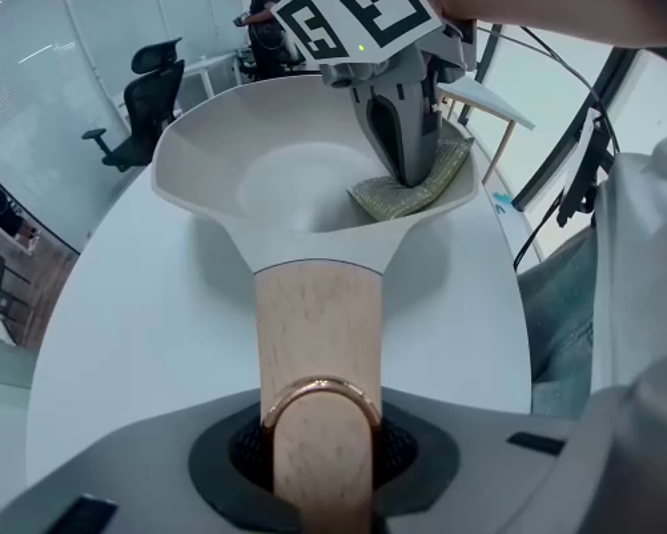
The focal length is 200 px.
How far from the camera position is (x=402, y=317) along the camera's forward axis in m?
0.176

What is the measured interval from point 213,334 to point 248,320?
34 millimetres

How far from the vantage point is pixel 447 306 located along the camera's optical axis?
7.31 inches

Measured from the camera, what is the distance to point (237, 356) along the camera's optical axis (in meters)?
0.146

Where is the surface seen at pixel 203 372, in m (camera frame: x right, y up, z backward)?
(-0.109, -0.088, -0.135)

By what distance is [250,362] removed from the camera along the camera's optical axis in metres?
0.145

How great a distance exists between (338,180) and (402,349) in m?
0.211

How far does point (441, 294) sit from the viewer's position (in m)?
0.191

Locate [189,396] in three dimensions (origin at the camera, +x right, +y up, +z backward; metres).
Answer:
(-0.118, -0.107, -0.123)

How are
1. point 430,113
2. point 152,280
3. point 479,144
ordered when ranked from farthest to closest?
1. point 479,144
2. point 152,280
3. point 430,113

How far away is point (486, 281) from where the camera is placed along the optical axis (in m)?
0.207

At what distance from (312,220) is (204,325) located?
15.5 centimetres

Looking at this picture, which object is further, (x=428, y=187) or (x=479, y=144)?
(x=479, y=144)

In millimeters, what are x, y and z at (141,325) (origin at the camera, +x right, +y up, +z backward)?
(-191, -56, -145)

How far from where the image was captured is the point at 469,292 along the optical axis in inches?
7.75

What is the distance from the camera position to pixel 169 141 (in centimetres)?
17.1

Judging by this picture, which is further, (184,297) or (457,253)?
(457,253)

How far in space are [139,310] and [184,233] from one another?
0.341 ft

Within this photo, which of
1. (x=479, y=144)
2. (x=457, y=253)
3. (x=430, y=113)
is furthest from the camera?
(x=479, y=144)

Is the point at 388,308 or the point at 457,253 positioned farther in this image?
the point at 457,253

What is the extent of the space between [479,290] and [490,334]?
49 millimetres

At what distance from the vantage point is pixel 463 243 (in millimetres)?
231

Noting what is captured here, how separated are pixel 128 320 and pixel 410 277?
29.9 centimetres
